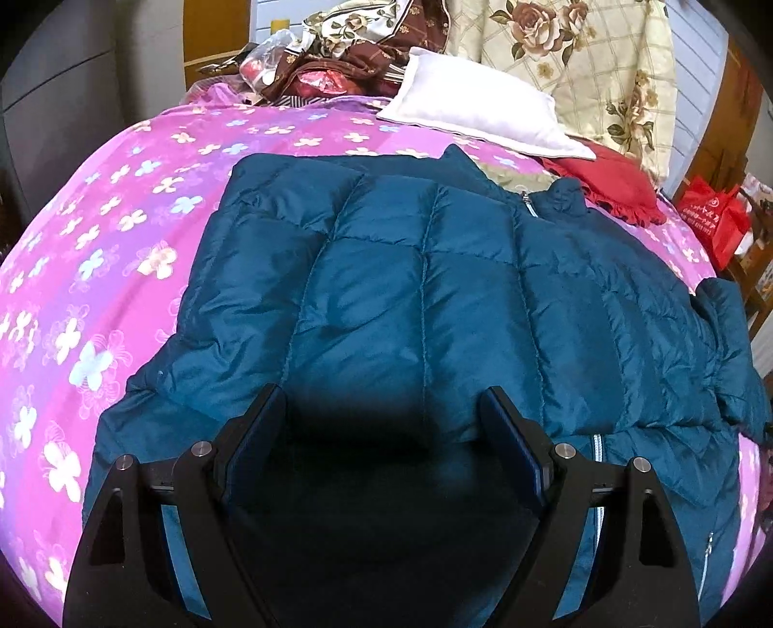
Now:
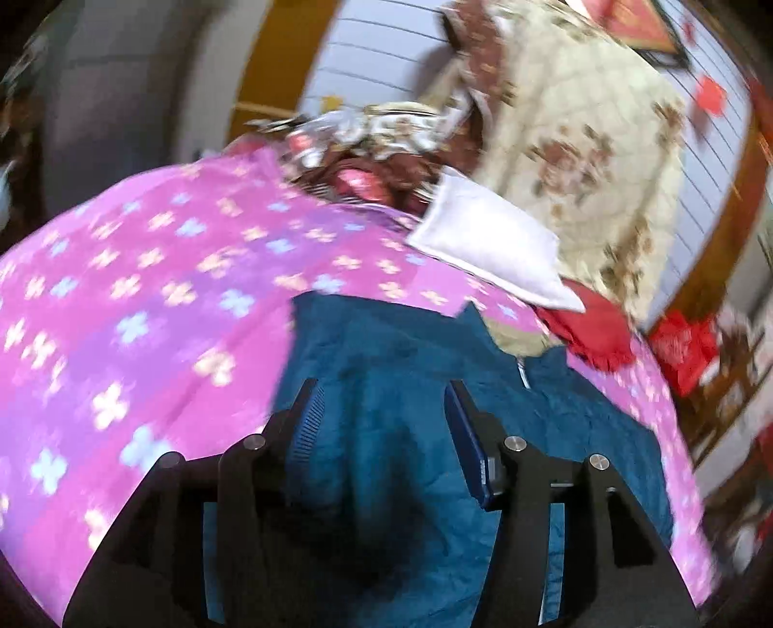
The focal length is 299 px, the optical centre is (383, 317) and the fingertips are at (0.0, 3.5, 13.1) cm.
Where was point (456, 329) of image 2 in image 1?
[439, 166]
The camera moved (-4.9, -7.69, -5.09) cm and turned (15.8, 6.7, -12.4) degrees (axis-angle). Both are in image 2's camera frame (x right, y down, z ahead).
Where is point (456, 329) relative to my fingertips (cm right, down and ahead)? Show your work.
Same point in image 1: (439, 166)
Lens distortion: too large to triangulate
Depth by eye ≈ 35.9 cm
Right of the camera ≈ 9.1 cm
Down from the camera ≈ 1.5 cm
From the fingertips = (right, down, depth) - fingertips = (9.1, 1.5, 35.9) - (0.0, 3.5, 13.1) = (9.1, -2.0, 22.8) cm
If I closed now, would that point be between the fingertips? no
